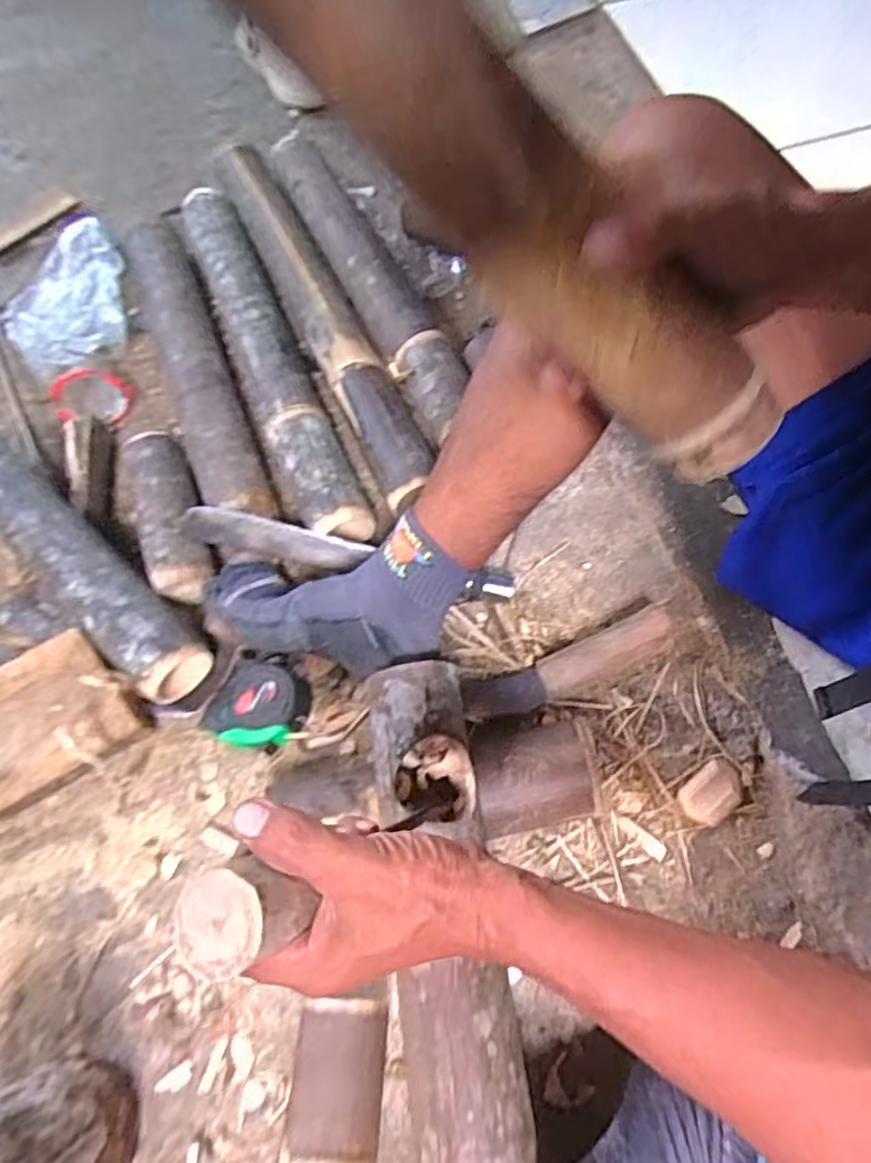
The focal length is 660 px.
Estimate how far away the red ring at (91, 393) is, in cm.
74.9
